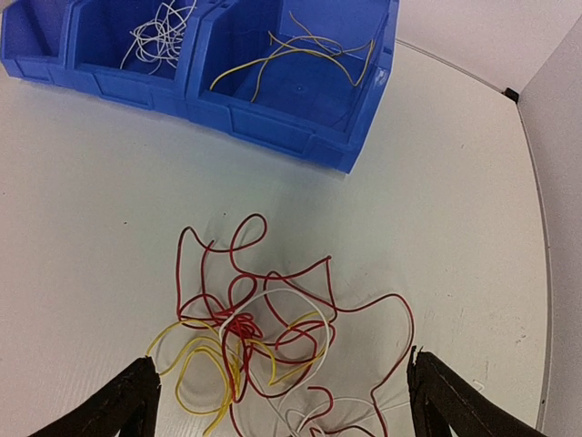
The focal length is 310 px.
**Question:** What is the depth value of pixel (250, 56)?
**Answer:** Roughly 0.32 m from the viewpoint.

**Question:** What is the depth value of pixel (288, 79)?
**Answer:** Roughly 0.34 m from the viewpoint.

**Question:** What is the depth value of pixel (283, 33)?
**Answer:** Roughly 0.38 m from the viewpoint.

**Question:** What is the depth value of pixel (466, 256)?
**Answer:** Roughly 0.27 m from the viewpoint.

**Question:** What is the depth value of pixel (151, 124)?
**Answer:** Roughly 0.29 m from the viewpoint.

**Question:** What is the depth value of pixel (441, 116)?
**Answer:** Roughly 0.36 m from the viewpoint.

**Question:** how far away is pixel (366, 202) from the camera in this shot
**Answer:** I'd estimate 0.28 m.

